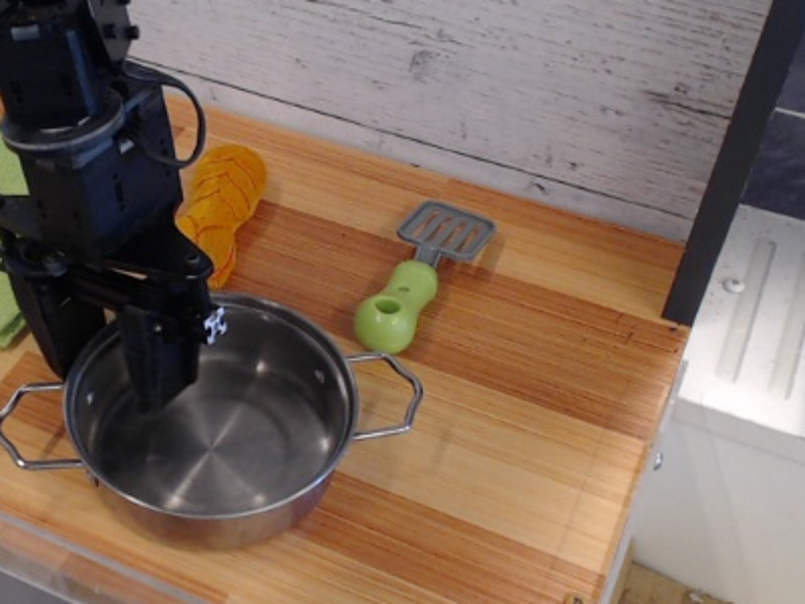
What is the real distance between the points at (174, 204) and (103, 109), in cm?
4.9
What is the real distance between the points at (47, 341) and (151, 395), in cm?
5.1
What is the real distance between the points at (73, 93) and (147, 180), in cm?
4.8
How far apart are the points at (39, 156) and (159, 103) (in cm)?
4.5
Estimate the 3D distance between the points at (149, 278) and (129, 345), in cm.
2.4
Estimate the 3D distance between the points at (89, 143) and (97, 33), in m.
0.034
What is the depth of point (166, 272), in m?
0.392
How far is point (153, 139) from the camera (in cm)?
41.1
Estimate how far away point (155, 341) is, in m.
0.407
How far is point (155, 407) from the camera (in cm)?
42.9
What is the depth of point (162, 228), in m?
0.413
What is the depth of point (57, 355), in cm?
45.3
